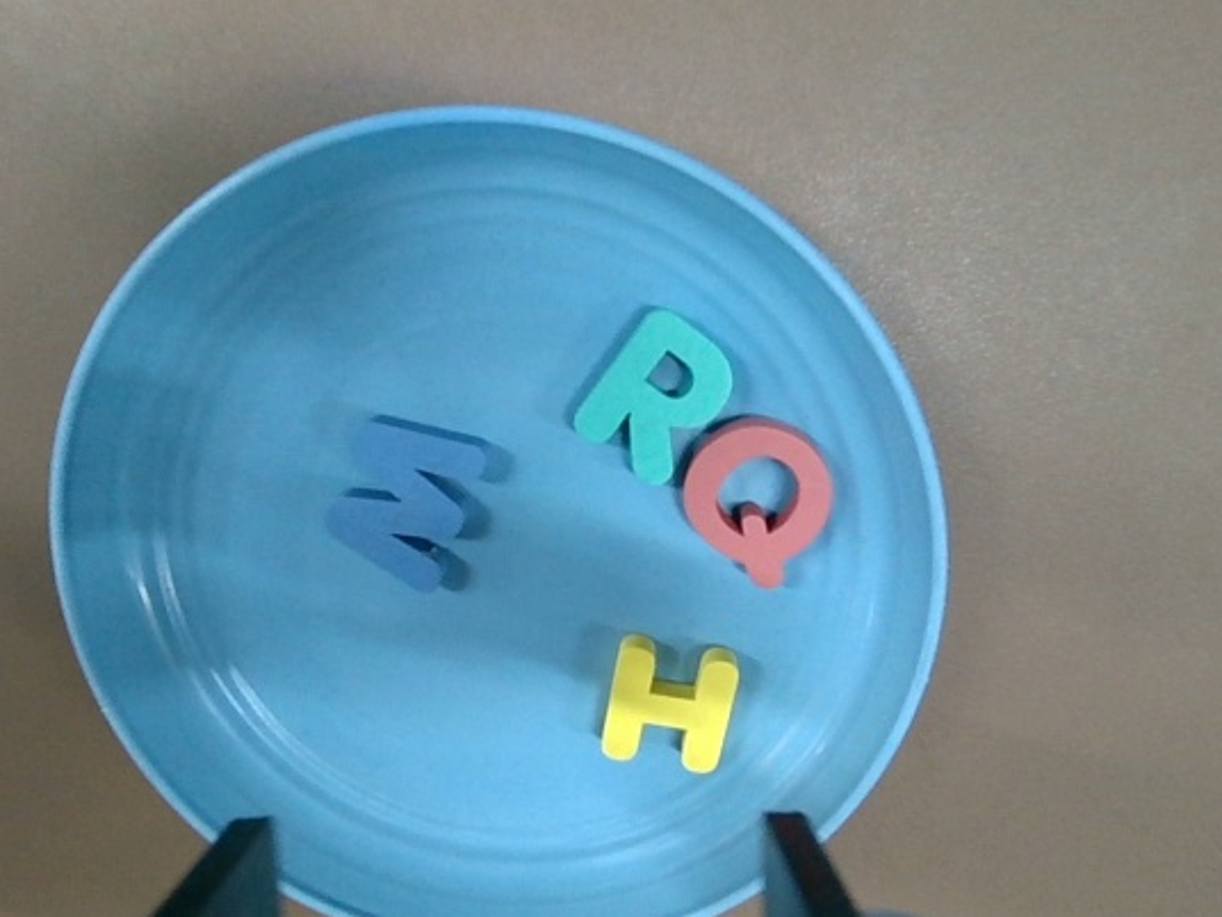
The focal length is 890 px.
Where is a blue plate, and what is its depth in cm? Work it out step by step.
Location: (445, 268)
Edges: (53, 531), (944, 531)
Apparent size = 944 - 53 = 891 px
True size ≈ 19.4 cm
Distance from the camera = focal length · true size / apparent size = 890 · 19.4 / 891 = 19.4 cm
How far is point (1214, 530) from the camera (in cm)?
20.2
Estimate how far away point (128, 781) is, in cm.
24.5
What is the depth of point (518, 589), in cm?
21.5
